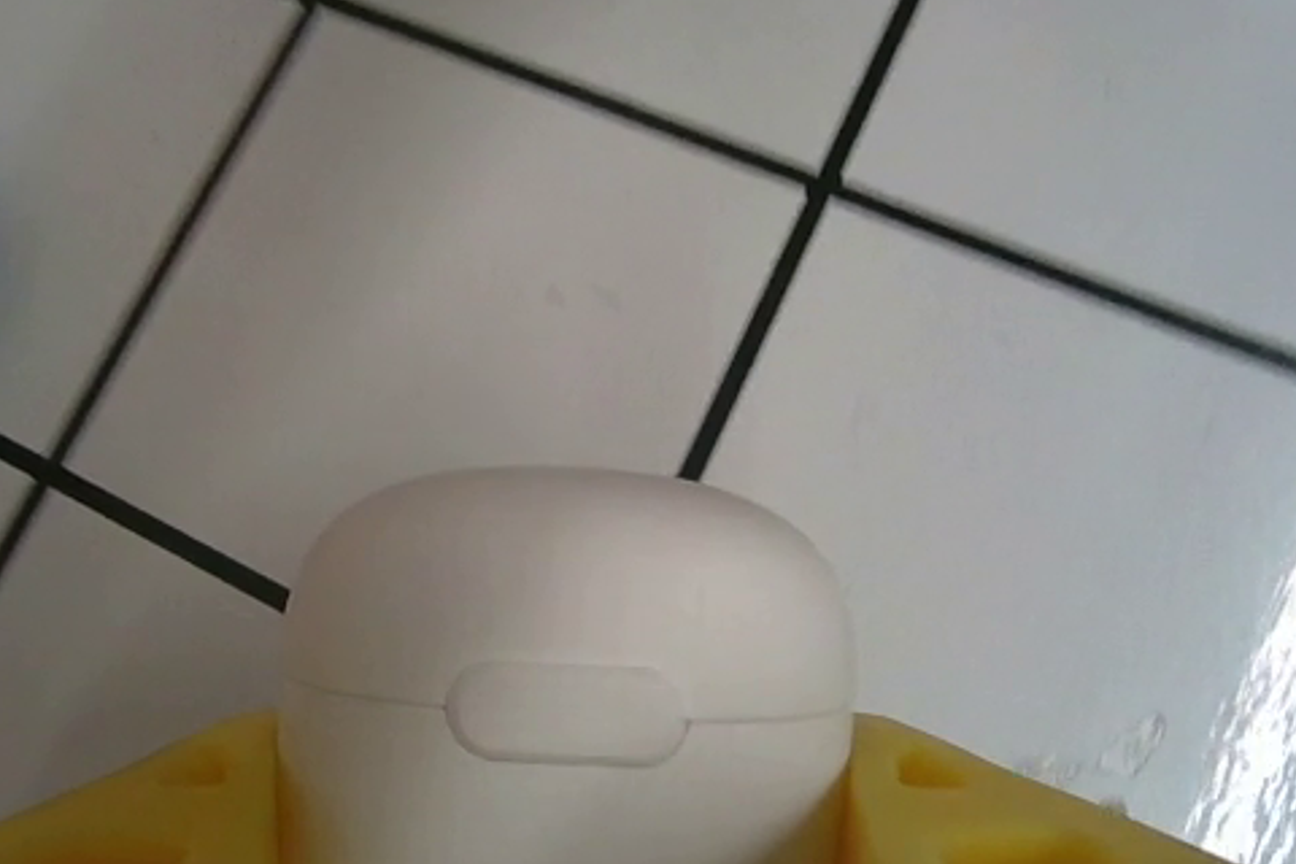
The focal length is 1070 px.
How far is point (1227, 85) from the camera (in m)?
0.171
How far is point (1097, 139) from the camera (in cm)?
17.2
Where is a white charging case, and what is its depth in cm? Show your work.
Location: (562, 727)
Endpoints: (282, 753), (846, 753)
Size in pixels = 846 - 282 = 564 px
Real size ≈ 4.1 cm
Distance = focal length * real size / size in pixels = 1070 * 4.1 / 564 = 7.8 cm
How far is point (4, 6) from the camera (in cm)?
21.0
